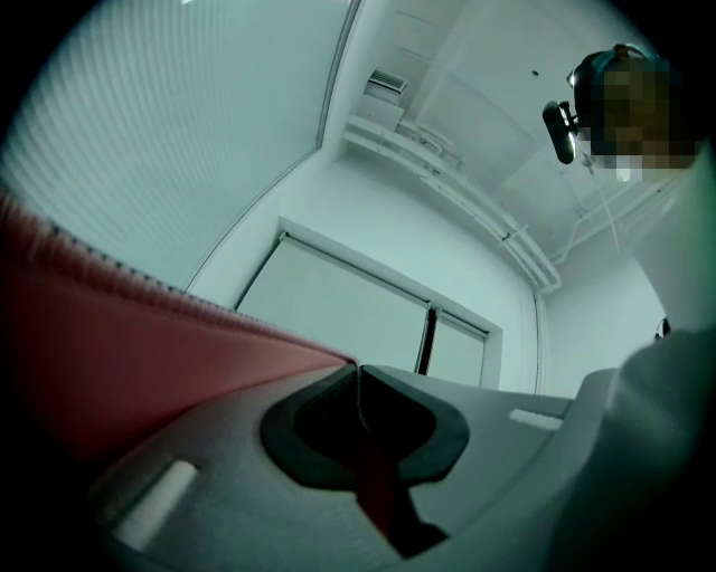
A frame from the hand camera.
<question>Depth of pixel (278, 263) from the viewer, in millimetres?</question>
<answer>1126 mm</answer>
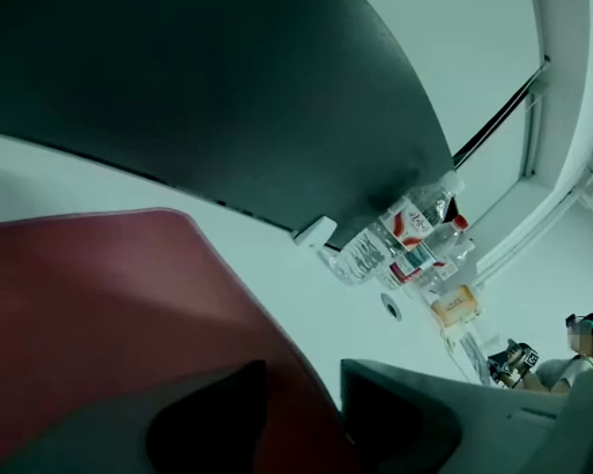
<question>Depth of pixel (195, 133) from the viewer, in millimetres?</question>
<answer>166 mm</answer>
